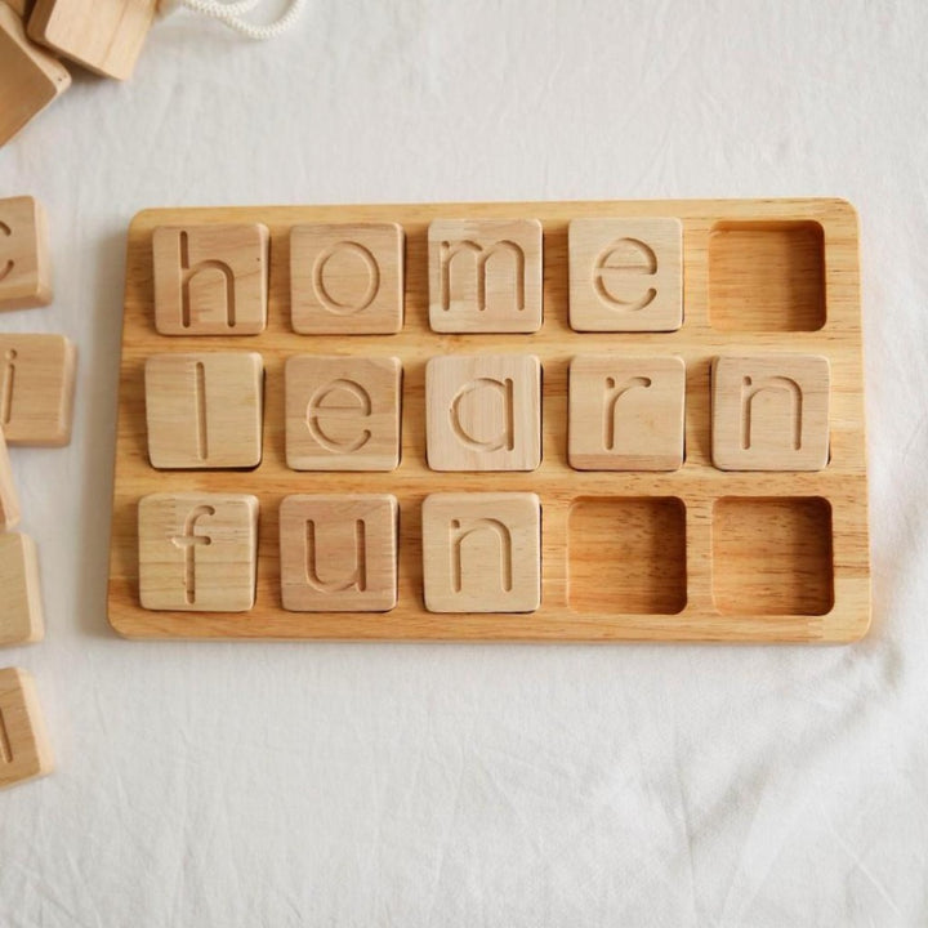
| object length the wooden tray at (589, 520) (m) | 0.255 |
| the wooden tray at (589, 520) / the wooden block at (197, 552) distance (m) | 0.135 |
| the wooden block at (197, 552) distance from lens (m) | 0.559 |
